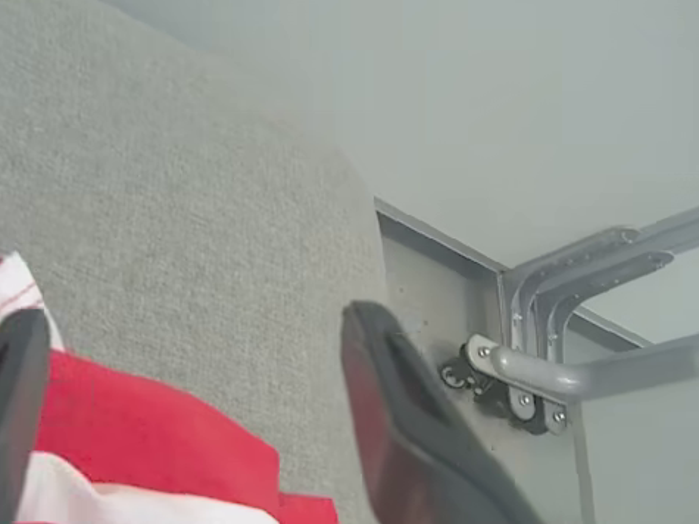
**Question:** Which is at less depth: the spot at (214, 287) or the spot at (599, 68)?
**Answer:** the spot at (214, 287)

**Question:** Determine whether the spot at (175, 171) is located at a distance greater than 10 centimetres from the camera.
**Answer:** yes

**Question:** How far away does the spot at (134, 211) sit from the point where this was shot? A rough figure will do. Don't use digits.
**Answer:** thirty centimetres

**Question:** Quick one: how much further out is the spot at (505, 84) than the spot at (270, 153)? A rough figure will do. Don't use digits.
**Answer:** thirty centimetres

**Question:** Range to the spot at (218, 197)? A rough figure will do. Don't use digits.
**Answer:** thirty-five centimetres

